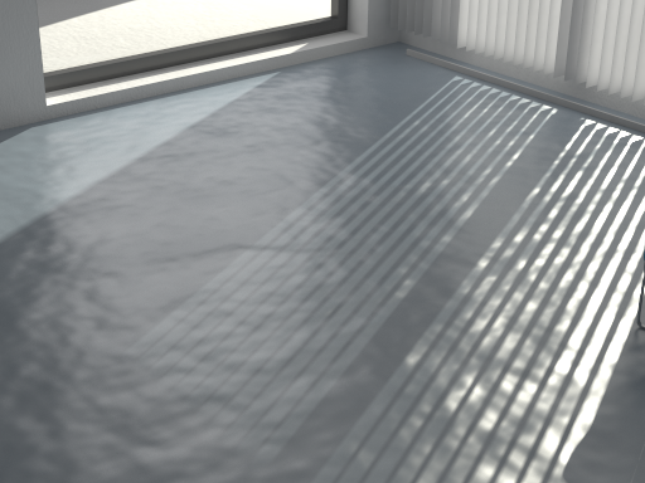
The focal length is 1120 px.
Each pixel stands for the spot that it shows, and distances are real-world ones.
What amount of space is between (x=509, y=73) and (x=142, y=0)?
115 inches

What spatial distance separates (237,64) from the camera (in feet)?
28.8

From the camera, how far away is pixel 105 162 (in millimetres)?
7152

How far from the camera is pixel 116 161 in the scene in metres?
7.18

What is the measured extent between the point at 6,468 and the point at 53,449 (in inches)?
7.8

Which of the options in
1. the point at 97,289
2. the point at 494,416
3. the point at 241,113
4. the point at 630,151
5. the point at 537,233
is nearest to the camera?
the point at 494,416

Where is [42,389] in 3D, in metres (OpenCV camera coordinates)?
(-1.21, 0.64, 4.77)

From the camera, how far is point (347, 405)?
470 cm

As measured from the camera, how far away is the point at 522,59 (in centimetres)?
865

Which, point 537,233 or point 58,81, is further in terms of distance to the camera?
point 58,81

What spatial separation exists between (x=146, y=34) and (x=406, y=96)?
2045 mm

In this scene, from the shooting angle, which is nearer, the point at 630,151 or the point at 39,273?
the point at 39,273

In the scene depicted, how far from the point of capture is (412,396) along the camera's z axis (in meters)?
4.76

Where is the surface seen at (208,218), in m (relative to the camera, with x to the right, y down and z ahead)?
(-0.66, -0.13, 6.40)

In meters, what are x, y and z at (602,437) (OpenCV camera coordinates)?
(1.12, 0.79, 4.52)

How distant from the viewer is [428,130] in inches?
306

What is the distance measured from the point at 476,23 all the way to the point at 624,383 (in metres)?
4.67

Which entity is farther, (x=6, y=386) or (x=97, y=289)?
(x=97, y=289)

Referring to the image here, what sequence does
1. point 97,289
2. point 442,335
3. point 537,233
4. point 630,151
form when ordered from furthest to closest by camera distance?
point 630,151
point 537,233
point 97,289
point 442,335

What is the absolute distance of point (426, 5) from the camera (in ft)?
30.2

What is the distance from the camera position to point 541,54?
8456 millimetres

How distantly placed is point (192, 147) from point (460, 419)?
3421 millimetres

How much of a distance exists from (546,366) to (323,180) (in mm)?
2357
